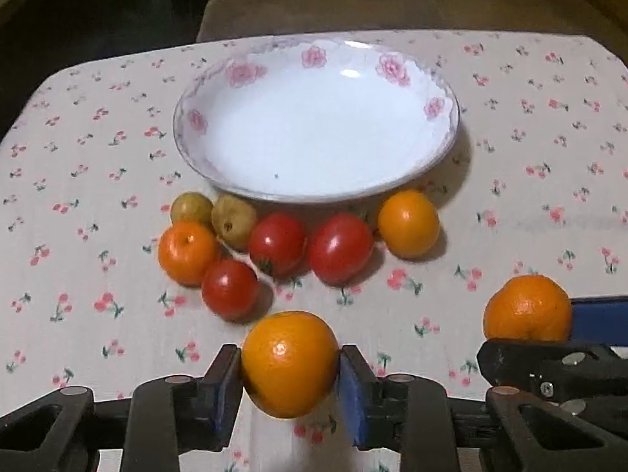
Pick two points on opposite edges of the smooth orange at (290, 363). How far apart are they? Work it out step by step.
Physical size ≈ 3.3 cm
Edges: (290, 311), (290, 419)
Size in pixels = 419 - 311 = 108 px
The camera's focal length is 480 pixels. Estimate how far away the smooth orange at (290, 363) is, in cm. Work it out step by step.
Depth = focal length * physical size / size in pixels = 480 * 3.3 / 108 = 14.7 cm
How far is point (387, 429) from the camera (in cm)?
10.5
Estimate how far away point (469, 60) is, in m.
0.378
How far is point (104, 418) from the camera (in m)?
0.093
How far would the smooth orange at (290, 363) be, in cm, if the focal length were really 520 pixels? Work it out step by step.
Depth = focal length * physical size / size in pixels = 520 * 3.3 / 108 = 15.9 cm
